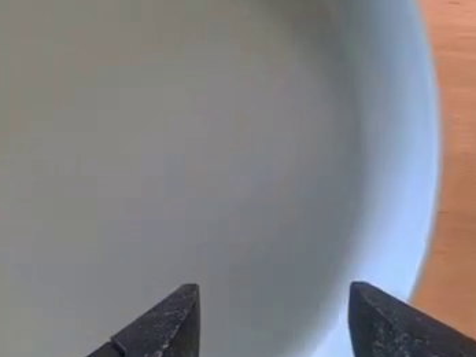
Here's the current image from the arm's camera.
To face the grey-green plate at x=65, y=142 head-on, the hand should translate 6.5 cm left and 3.1 cm up.
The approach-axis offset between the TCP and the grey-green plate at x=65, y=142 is 4.4 cm.
